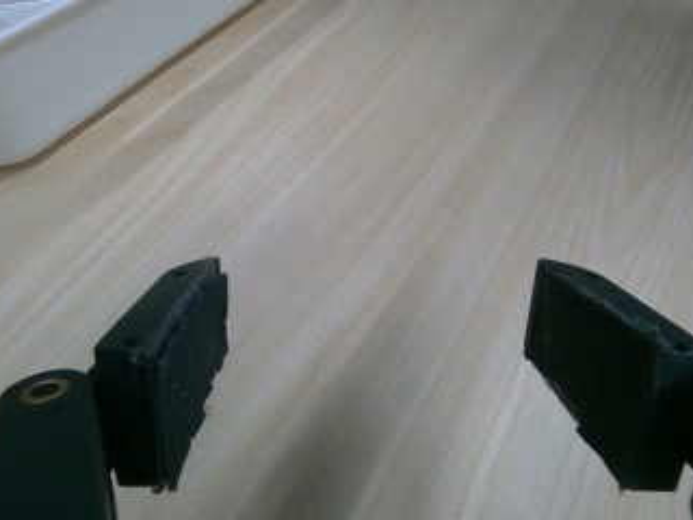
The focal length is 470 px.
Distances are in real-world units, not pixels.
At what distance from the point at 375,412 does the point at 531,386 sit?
0.178ft

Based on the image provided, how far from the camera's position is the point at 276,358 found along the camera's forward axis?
149 mm

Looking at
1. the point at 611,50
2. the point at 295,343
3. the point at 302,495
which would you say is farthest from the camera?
the point at 611,50

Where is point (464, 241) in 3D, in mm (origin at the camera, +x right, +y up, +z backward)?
(45, 7, -182)

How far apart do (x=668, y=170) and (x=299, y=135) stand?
0.169 m

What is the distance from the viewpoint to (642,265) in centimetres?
18.9

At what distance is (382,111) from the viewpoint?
0.209 m

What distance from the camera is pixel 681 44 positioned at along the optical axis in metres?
0.270

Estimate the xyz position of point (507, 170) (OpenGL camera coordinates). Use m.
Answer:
(0.069, 0.039, -0.203)

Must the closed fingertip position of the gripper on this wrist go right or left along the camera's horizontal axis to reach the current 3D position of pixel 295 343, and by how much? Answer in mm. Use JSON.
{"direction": "left", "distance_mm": 24}

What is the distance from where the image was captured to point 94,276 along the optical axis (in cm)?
15.3

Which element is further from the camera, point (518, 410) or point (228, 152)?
point (228, 152)

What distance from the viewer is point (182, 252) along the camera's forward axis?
0.162 metres

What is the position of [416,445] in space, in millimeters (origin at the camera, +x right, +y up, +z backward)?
(21, -56, -143)

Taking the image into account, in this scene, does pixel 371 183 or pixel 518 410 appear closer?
pixel 518 410

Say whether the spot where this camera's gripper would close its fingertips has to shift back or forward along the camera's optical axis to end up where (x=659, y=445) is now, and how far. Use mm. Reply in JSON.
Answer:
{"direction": "back", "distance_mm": 46}

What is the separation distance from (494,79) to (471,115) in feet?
0.103

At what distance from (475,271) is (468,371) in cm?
3.9

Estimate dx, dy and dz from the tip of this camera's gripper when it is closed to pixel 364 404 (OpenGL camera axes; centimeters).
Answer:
(-0.1, -3.7, -3.3)

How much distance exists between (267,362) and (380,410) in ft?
0.125

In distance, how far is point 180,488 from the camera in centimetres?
12.8

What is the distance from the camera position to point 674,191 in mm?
212

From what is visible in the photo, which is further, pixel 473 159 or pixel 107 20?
pixel 473 159

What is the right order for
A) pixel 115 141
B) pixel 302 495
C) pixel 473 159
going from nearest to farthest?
pixel 302 495 → pixel 115 141 → pixel 473 159

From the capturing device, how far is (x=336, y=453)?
139 millimetres

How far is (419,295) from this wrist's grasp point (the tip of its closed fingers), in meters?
0.057
